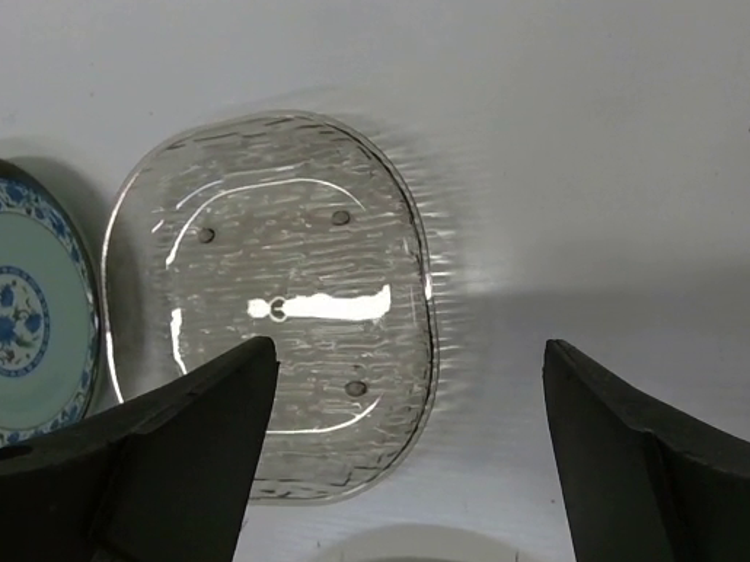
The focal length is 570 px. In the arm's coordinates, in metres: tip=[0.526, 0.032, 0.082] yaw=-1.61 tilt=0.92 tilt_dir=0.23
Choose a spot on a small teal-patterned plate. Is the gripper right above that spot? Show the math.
Small teal-patterned plate: at (24, 300)
Where the gripper would land: (468, 332)
Offset right in the picture ≈ -0.218 m
Offset up in the picture ≈ 0.008 m
Picture right, in the arm's axes = (cos(yaw), sin(yaw)) = (cos(-1.61), sin(-1.61)) = (-0.039, -0.999)
Picture up, in the arm's axes = (-sin(yaw), cos(yaw)) = (0.999, -0.039)
Move = offset right · picture right + offset up · picture up = -0.218 · (-0.039, -0.999) + 0.008 · (0.999, -0.039) = (0.016, 0.217) m
New position = tip + move = (0.526, 0.032) + (0.016, 0.217) = (0.542, 0.249) m
Length of the move = √(0.016² + 0.217²) = 0.218 m
Lined up (within 0.02 m)? 0.218 ≥ 0.02, so no
